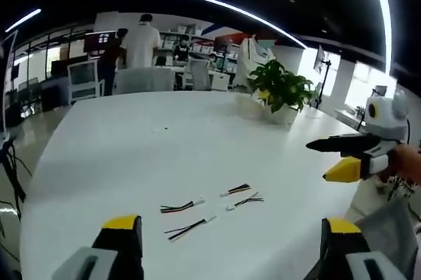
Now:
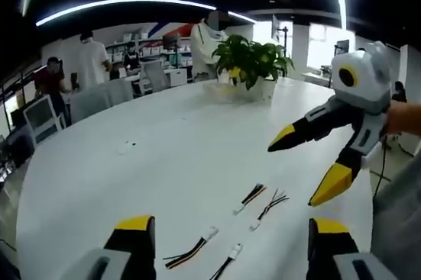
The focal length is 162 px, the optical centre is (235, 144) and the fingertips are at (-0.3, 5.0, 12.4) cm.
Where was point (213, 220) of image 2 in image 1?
[203, 193]
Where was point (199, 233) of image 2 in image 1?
[191, 197]
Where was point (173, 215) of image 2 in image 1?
[173, 186]
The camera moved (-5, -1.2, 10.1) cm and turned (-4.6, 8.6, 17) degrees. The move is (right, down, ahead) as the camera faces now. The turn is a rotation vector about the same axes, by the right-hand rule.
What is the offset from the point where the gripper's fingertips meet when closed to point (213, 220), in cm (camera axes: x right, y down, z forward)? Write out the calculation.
In image 1: (203, 193)
Lens distortion: too large to triangulate
Estimated depth ≈ 22.1 cm
Right of the camera ≈ -3.3 cm
Down from the camera ≈ 11.5 cm
Offset = (right, down, depth) − fingertips = (-3.3, 11.5, 22.1) − (-0.3, 5.0, 12.4) = (-3.0, 6.5, 9.7) cm
Is that point where the fingertips would close? no
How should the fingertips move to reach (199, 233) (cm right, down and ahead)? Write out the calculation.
In image 1: (191, 197)
Lens distortion: too large to triangulate
Estimated depth ≈ 20.0 cm
Right of the camera ≈ -5.0 cm
Down from the camera ≈ 12.6 cm
Offset = (right, down, depth) − fingertips = (-5.0, 12.6, 20.0) − (-0.3, 5.0, 12.4) = (-4.7, 7.6, 7.6) cm
Is that point where the fingertips would close? no
